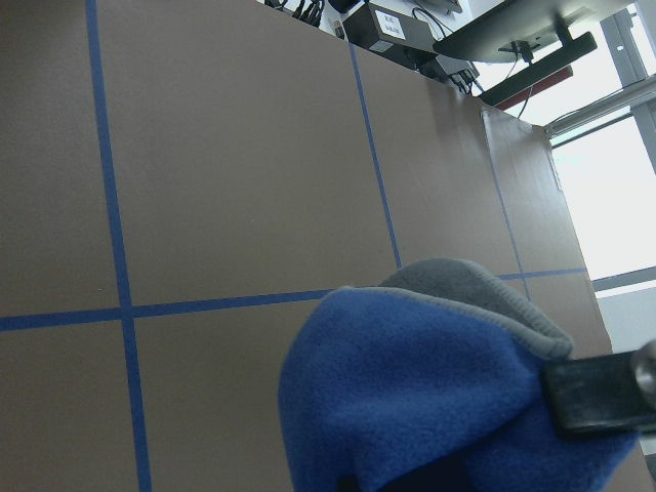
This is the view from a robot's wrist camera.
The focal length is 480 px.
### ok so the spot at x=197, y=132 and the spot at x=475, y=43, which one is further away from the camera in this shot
the spot at x=475, y=43

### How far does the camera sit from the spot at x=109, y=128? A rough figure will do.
44cm from the camera.

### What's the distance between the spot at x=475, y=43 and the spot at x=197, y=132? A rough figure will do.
My estimate is 66cm.

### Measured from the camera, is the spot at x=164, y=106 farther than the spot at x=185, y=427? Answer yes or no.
Yes

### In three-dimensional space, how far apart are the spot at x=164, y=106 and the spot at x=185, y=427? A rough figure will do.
roughly 31cm

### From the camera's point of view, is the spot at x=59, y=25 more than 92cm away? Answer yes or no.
No

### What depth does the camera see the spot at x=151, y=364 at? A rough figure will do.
I'd estimate 41cm.

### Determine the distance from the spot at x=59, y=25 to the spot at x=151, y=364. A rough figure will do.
About 32cm, straight-line.

